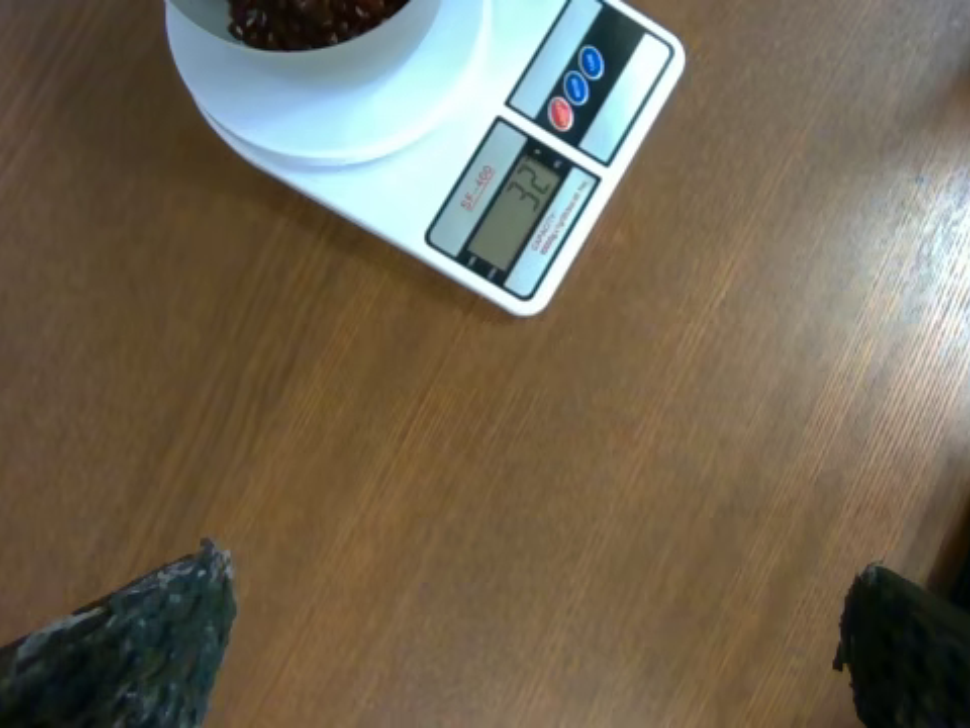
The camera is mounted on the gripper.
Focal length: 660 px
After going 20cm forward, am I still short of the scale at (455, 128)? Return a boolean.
true
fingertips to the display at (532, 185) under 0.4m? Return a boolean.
true
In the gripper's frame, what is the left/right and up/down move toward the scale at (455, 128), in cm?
left 4.2cm; up 3.8cm
